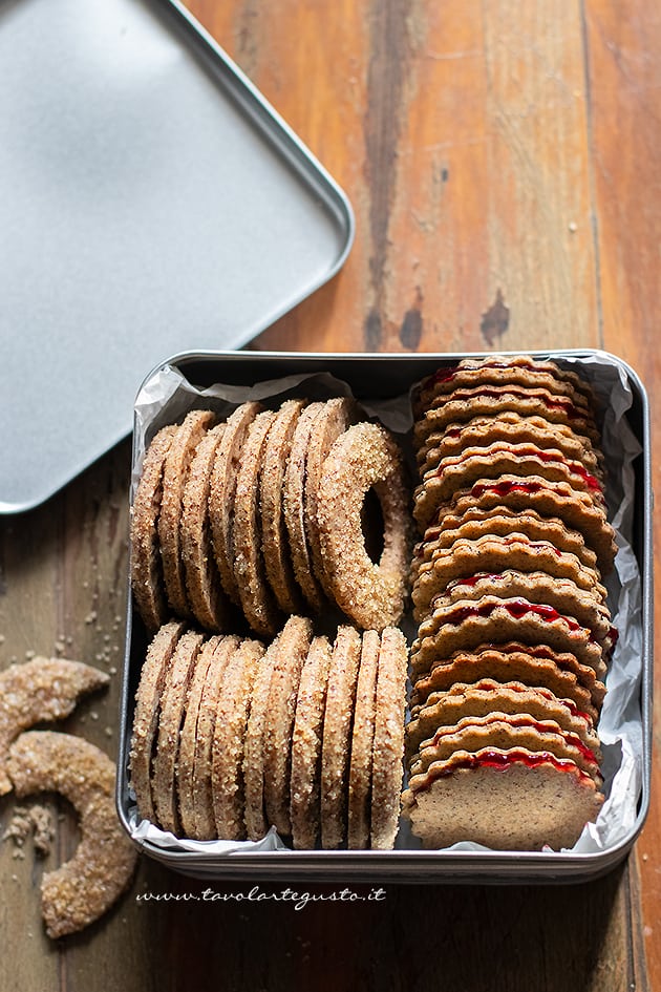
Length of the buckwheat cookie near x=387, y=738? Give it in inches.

about 2.9 inches

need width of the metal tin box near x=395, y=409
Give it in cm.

about 19.4 centimetres

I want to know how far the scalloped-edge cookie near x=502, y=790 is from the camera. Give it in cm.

about 56.9 centimetres

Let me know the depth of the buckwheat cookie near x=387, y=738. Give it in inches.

about 22.0 inches

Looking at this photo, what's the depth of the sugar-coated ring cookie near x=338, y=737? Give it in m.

about 0.561 metres

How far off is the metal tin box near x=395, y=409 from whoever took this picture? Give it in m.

about 0.643 metres

